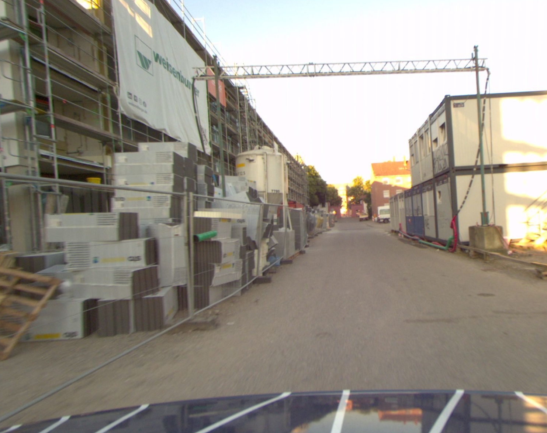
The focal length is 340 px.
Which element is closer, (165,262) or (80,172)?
(165,262)

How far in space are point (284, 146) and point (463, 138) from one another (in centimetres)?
4272

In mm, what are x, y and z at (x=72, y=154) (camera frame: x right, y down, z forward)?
(-7681, -2432, 15636)

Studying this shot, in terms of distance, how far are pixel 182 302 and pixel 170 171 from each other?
2.32 m

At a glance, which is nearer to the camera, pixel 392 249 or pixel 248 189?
pixel 248 189

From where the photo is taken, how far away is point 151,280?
5.51 m

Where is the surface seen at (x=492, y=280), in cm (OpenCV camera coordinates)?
(529, 154, 714)

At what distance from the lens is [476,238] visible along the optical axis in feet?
32.5

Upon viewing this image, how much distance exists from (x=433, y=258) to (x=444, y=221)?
1.84 m

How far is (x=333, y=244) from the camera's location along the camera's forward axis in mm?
19868

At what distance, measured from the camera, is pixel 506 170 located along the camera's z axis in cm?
1178

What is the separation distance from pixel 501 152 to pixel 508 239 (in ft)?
10.7

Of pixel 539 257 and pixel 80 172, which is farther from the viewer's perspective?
pixel 80 172

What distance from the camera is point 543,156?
10.5 metres

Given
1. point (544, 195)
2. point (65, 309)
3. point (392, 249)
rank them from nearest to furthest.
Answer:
point (65, 309)
point (544, 195)
point (392, 249)

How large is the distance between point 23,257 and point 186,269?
343 inches

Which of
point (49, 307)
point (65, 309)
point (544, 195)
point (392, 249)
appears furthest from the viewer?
point (392, 249)

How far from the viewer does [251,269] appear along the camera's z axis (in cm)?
794

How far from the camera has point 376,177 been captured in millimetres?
69095

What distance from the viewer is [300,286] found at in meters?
8.35

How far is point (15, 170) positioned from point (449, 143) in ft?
45.0

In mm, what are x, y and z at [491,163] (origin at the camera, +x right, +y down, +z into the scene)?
(7300, -1798, 9934)

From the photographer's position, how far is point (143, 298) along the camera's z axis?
202 inches
